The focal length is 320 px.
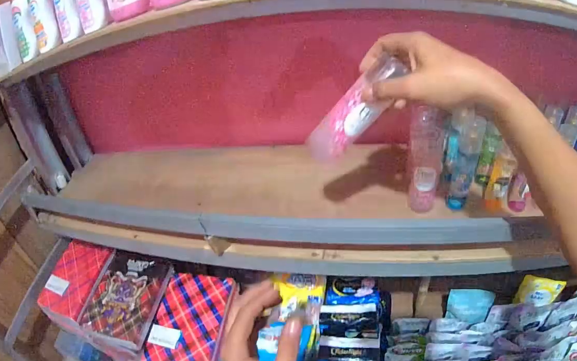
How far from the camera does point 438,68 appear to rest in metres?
0.242

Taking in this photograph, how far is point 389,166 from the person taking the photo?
60.3cm

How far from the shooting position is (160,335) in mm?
613

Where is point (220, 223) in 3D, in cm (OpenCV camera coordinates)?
(-11.0, 6.7, 49.8)

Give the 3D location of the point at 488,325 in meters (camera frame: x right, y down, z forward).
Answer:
(0.451, 0.351, 0.583)

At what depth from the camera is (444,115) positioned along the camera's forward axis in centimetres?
47.0

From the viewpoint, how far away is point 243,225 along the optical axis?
0.486m

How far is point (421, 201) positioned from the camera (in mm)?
473

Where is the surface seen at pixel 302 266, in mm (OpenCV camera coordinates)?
(19, 133, 483)

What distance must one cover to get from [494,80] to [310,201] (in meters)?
0.391

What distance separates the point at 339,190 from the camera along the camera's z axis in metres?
0.575

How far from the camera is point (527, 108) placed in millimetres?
207

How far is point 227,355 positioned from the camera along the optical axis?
0.912 feet
